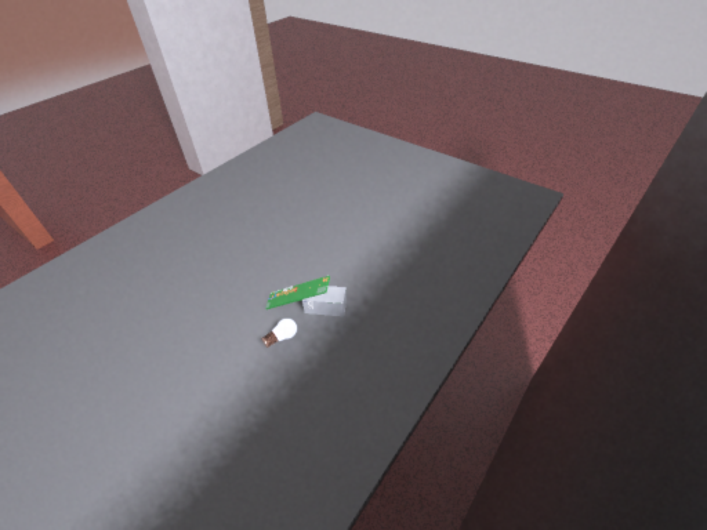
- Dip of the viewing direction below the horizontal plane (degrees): 46°
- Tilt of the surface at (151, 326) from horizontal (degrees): 0°
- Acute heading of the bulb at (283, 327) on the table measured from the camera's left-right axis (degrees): 40°
